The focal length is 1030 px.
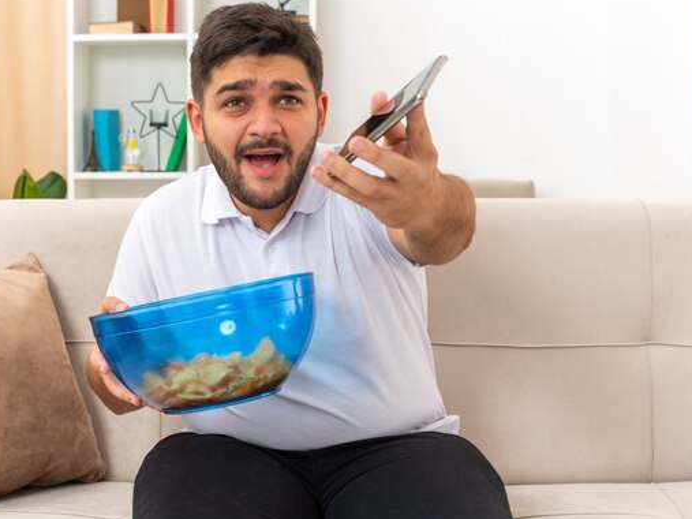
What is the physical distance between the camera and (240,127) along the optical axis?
1492mm

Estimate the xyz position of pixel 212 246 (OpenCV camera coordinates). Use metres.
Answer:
(-0.20, -0.02, 1.56)

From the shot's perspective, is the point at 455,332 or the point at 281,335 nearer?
the point at 281,335

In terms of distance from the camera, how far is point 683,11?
3706 mm

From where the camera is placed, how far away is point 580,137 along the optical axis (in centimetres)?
403

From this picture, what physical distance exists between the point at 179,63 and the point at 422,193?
9.67 ft

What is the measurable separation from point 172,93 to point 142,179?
0.35 m

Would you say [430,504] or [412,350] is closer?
[430,504]

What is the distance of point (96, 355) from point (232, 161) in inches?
13.5

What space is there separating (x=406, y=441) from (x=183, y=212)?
1.62 ft

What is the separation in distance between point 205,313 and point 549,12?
3.13m

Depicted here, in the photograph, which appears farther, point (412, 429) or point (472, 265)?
point (472, 265)

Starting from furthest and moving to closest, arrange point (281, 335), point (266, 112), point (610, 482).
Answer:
point (610, 482), point (266, 112), point (281, 335)

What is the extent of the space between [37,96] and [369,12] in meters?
1.37

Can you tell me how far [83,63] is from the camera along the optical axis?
12.8ft

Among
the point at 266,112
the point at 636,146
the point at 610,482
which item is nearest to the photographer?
the point at 266,112

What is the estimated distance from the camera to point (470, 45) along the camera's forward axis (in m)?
4.02

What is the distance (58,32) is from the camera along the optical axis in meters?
4.12

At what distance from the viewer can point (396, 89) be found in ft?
13.4

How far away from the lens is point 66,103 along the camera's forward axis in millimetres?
4154

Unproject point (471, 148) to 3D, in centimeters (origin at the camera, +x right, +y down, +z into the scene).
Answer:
(49, -44, 406)

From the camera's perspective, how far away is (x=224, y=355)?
4.03ft

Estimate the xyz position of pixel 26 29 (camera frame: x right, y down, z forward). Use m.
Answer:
(-1.27, -0.92, 4.09)
